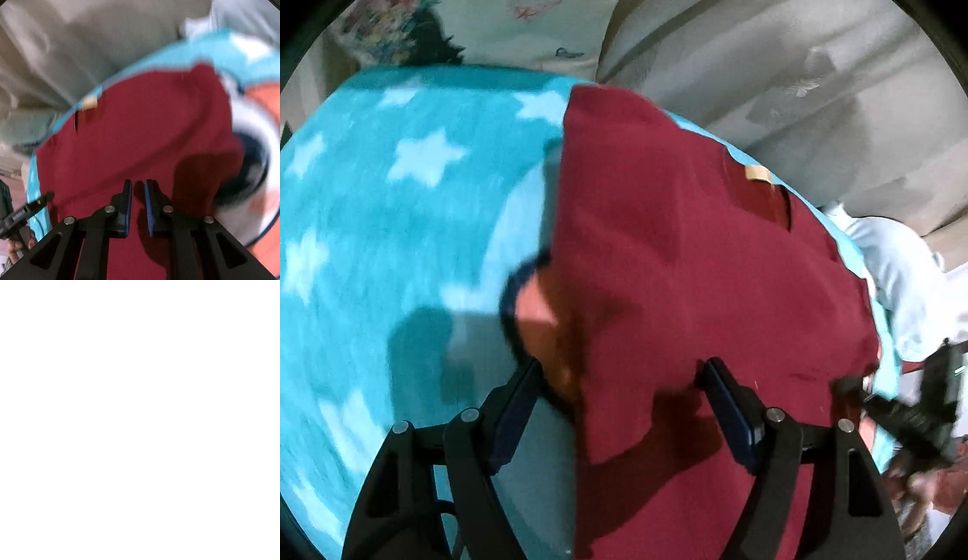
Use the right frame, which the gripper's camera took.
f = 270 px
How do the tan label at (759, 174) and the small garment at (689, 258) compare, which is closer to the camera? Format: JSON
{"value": "small garment"}
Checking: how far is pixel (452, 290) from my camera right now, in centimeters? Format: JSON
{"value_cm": 10.9}
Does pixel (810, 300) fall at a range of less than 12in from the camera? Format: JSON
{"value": true}
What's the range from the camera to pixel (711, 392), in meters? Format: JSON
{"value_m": 0.100}
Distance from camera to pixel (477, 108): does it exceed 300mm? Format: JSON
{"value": false}
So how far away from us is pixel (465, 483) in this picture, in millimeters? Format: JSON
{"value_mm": 41}
